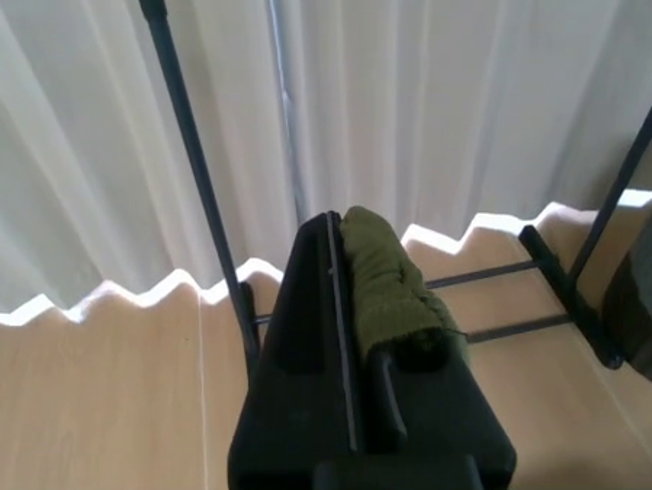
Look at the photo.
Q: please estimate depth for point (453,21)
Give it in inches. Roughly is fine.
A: 32 inches from the camera.
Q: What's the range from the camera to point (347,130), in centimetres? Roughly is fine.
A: 95 centimetres, roughly.
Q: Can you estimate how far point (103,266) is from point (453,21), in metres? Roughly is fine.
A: That's roughly 0.92 metres.
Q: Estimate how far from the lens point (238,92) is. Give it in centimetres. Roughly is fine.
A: Somewhere near 84 centimetres.
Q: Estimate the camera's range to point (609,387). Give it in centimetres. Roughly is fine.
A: Roughly 97 centimetres.
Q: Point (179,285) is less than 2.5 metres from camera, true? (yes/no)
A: yes
